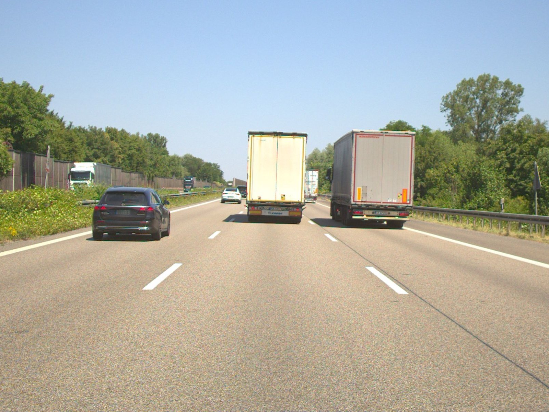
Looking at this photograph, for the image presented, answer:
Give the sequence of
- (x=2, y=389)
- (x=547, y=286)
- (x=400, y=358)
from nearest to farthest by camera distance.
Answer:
1. (x=2, y=389)
2. (x=400, y=358)
3. (x=547, y=286)

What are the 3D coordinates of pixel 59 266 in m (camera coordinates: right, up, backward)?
(-4.02, -1.13, -22.00)

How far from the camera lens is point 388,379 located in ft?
31.2

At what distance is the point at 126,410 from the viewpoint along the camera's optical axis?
8069 millimetres

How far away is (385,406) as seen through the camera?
328 inches

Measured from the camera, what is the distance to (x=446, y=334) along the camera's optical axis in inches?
493

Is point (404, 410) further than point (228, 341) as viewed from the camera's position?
No

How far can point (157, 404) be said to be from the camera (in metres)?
8.35

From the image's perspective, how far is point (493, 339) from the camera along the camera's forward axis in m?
12.1

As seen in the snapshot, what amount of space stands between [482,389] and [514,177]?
65.8 meters

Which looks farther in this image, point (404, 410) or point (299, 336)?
point (299, 336)

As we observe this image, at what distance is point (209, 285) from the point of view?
18.3 metres

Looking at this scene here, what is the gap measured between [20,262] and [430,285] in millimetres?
8604

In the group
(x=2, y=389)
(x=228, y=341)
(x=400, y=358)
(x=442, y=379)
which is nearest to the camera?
(x=2, y=389)

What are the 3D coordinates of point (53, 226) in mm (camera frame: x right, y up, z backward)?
(-6558, -601, -34991)

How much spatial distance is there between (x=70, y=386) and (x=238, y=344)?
2.77 m

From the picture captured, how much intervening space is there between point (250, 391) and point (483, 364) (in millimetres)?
2545

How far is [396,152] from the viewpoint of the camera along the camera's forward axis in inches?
1844

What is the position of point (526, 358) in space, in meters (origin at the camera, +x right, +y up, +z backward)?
(2.31, -1.39, -10.75)

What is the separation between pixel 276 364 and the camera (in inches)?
402

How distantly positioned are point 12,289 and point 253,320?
5.11m

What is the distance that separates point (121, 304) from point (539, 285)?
24.5 ft

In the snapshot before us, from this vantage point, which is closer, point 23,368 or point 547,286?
point 23,368
